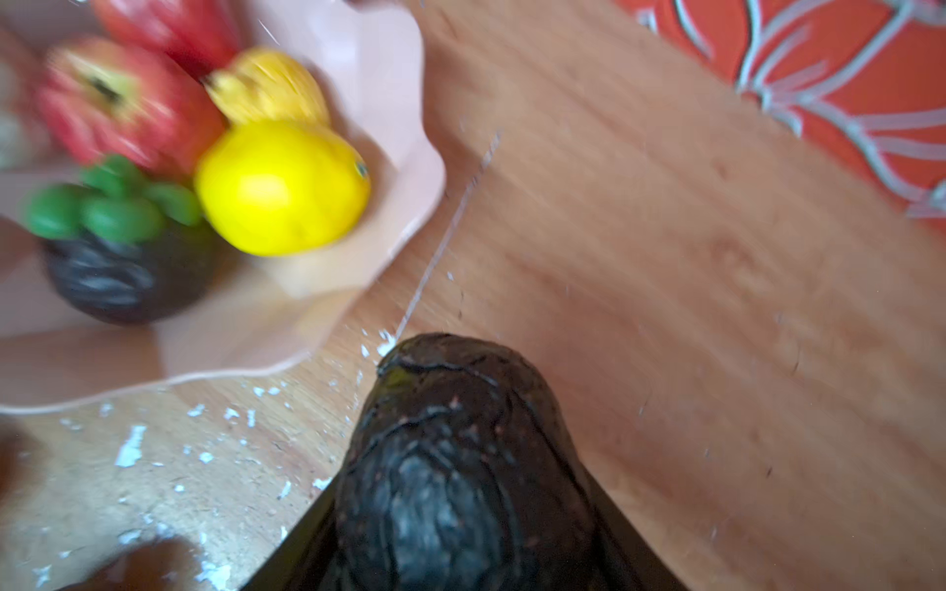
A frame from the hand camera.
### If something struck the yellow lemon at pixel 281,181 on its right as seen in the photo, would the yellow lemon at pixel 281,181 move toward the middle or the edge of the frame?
The edge.

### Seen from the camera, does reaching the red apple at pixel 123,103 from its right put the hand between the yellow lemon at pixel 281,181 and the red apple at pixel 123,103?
Yes.

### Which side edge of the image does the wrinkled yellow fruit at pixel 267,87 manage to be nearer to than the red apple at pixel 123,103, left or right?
Right.

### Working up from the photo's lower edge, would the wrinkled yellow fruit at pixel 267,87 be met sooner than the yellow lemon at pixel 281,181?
No.

